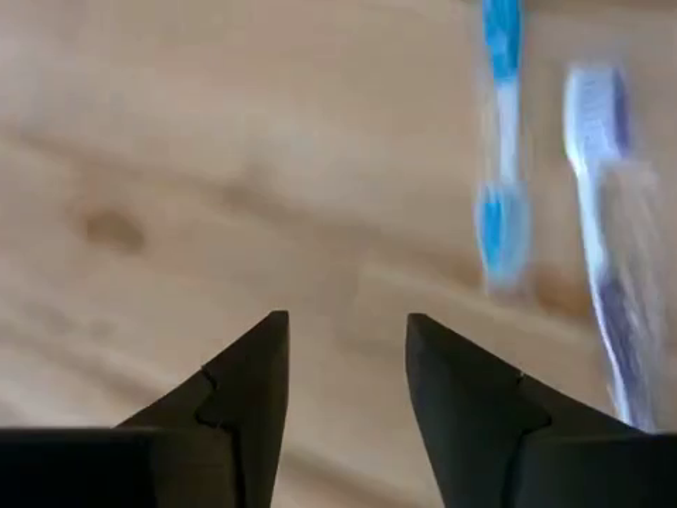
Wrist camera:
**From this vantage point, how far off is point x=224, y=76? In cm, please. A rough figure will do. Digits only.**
18

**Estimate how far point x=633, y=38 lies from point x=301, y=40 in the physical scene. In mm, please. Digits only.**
111

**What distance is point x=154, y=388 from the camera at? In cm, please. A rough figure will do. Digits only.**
20

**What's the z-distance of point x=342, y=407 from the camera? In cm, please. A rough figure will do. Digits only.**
18

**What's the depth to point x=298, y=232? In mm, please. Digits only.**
181

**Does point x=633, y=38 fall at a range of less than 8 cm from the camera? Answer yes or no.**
no

